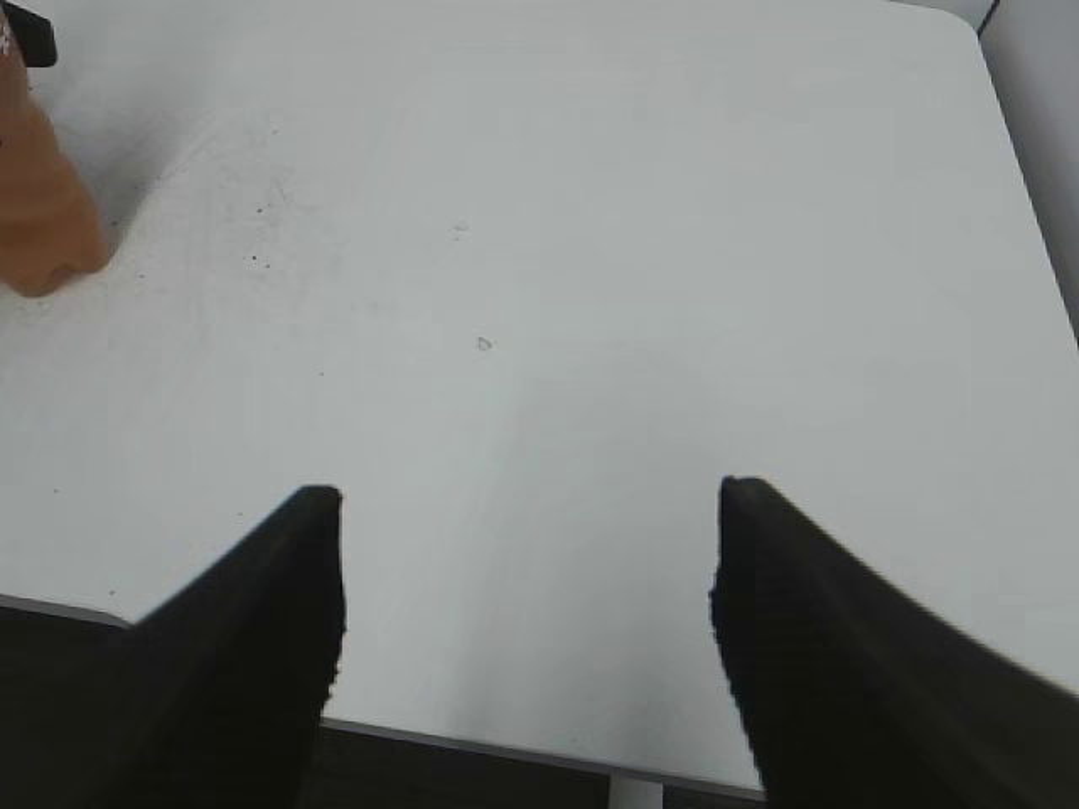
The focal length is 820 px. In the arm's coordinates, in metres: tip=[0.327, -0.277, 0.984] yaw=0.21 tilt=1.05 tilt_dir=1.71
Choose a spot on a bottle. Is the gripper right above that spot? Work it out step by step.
Bottle: at (51, 228)
Spot straight below the gripper: (452, 798)
Error right in the image ≈ -0.193 m
Error up in the image ≈ 0.229 m
Image right, in the arm's axes = (cos(yaw), sin(yaw)) = (cos(0.21), sin(0.21)) = (0.978, 0.208)
Image up, in the arm's axes = (-sin(yaw), cos(yaw)) = (-0.208, 0.978)
Move = error right × image right + error up × image up = -0.193 × (0.978, 0.208) + 0.229 × (-0.208, 0.978) = (-0.236, 0.184) m
Goal = tip + move = (0.327, -0.277) + (-0.236, 0.184) = (0.091, -0.093) m
Distance to move = √((-0.236)² + 0.184²) = 0.299 m
Lined up (within 0.02 m)? 0.299 ≥ 0.02, so no
